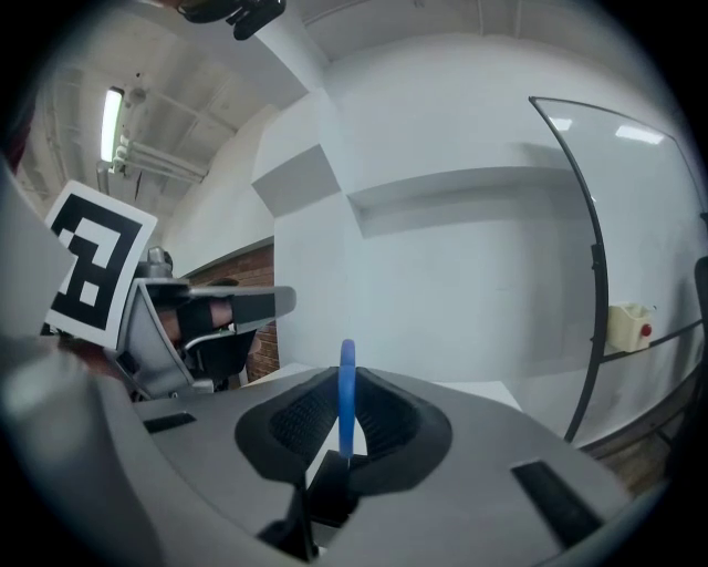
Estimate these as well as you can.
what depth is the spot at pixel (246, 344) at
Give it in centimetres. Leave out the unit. 12.9
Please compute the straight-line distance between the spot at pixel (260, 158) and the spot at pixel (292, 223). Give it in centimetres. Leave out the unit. 38.7
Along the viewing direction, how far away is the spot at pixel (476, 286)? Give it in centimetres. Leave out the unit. 58.4
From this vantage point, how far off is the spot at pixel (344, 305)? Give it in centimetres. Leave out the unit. 60.6
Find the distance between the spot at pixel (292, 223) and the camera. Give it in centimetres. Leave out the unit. 73.3
